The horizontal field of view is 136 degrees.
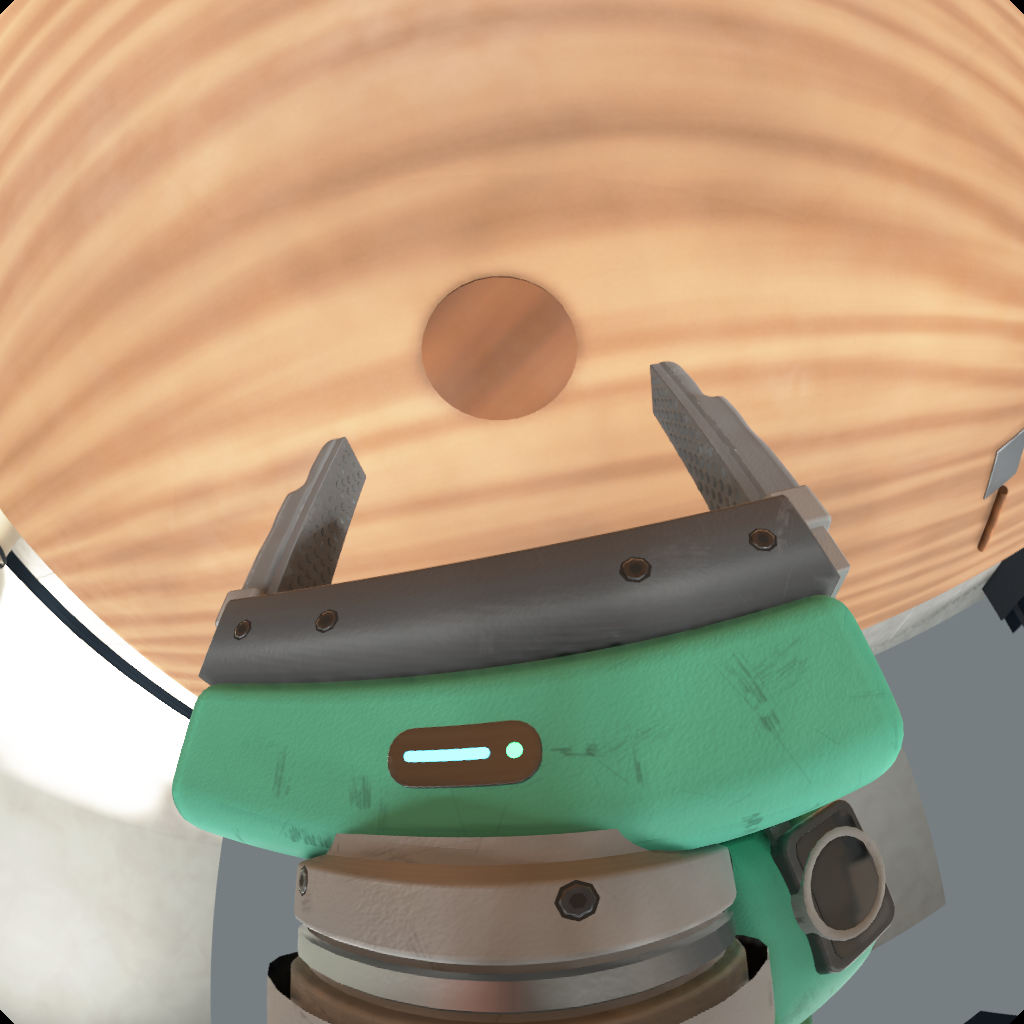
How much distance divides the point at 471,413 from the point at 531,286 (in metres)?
0.077

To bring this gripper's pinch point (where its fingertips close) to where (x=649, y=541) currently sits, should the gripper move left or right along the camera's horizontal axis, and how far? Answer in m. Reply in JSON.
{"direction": "right", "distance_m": 0.026}

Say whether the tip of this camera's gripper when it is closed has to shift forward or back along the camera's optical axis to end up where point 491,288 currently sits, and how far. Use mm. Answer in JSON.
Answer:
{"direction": "forward", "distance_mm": 36}

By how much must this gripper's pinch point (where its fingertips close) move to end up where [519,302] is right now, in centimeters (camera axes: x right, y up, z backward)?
(0.9, 6.9, -4.2)

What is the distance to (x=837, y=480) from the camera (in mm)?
280

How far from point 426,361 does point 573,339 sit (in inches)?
2.99

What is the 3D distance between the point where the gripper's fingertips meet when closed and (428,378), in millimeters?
86

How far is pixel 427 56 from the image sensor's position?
108 millimetres

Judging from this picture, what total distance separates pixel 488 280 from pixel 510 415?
3.00 inches

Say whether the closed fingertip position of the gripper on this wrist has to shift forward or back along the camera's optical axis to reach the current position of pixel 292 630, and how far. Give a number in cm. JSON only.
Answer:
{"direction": "back", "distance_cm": 8.3}

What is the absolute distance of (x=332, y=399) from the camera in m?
0.224

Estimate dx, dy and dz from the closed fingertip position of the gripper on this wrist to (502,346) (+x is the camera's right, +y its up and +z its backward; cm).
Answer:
(0.0, 5.1, -5.7)

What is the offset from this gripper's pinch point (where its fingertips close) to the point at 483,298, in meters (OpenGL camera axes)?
(-0.009, 0.070, -0.040)

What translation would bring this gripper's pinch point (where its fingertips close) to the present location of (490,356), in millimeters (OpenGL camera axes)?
(-6, 47, -60)

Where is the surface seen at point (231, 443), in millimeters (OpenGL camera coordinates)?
(-182, 44, -236)

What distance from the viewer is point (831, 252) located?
165mm

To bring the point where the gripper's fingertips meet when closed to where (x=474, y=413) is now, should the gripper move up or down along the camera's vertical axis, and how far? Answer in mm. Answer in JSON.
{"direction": "up", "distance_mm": 22}

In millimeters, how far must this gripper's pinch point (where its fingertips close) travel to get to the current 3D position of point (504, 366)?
78

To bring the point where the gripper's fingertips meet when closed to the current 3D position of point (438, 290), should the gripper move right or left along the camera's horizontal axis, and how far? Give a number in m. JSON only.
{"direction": "left", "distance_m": 0.031}

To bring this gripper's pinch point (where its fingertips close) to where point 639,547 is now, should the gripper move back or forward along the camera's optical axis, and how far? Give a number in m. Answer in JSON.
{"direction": "back", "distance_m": 0.086}
